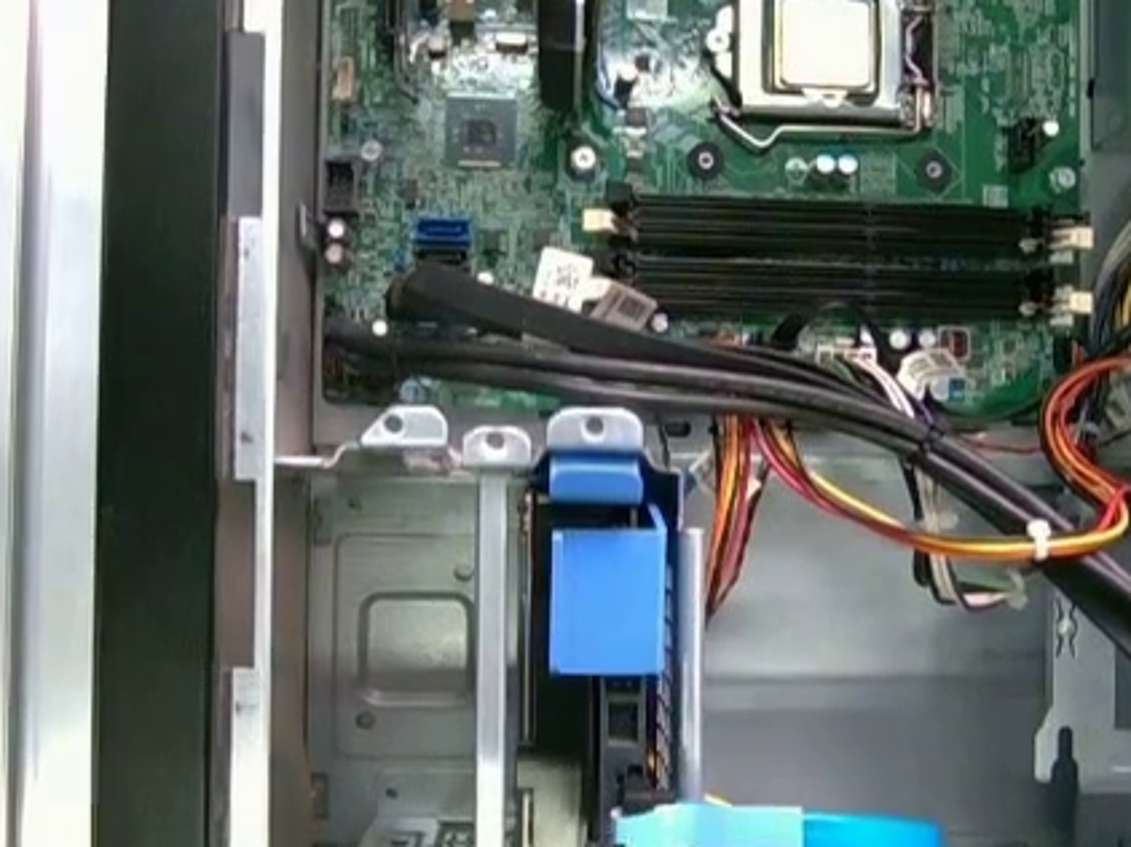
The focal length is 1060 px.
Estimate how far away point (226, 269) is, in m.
0.177
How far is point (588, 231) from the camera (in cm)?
32.0
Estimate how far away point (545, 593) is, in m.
0.196
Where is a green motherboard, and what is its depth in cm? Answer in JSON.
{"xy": [438, 127], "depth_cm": 33.4}
